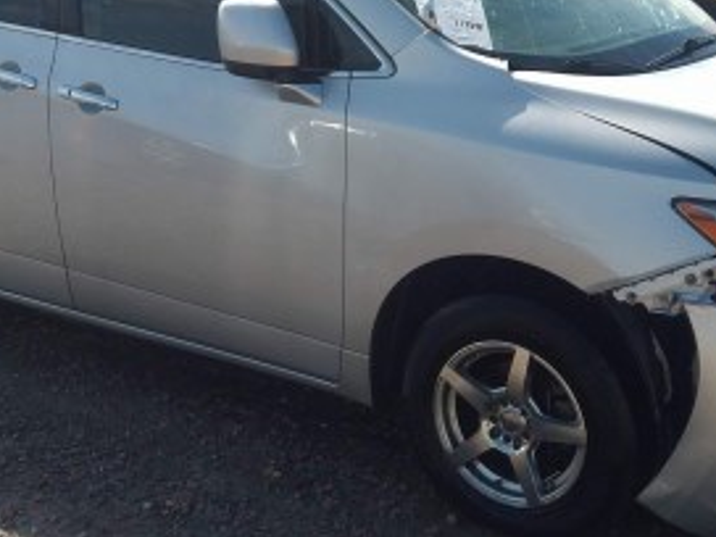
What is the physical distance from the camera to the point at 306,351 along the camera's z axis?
3854 millimetres

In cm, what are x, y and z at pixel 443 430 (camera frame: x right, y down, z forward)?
(25, 47, 361)

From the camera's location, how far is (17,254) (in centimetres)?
452

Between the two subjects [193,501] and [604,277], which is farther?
[193,501]

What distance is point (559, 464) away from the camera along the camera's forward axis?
11.6 ft

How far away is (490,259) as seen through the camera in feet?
11.1

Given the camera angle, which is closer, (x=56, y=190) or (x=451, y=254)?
(x=451, y=254)

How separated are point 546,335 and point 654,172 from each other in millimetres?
511

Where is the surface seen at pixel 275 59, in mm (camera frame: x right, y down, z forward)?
(-230, -582, 3454)

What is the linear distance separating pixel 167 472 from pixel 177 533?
0.38 m

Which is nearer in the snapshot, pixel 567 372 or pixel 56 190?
pixel 567 372

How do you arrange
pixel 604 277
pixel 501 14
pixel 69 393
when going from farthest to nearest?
pixel 69 393 → pixel 501 14 → pixel 604 277

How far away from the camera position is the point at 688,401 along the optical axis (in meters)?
3.13

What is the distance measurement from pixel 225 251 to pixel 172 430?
80 centimetres

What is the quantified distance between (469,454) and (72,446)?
145 centimetres

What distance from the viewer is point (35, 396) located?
4.64 metres

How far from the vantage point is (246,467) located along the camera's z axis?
4.09 m

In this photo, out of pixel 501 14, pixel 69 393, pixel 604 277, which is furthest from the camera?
pixel 69 393

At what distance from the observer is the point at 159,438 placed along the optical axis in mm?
4288

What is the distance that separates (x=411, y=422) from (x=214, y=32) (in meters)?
1.34

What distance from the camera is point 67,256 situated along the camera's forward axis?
4344 millimetres

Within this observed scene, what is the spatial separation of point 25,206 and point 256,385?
107cm

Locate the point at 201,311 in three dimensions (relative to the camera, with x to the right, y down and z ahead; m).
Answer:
(-0.51, 0.14, 4.05)
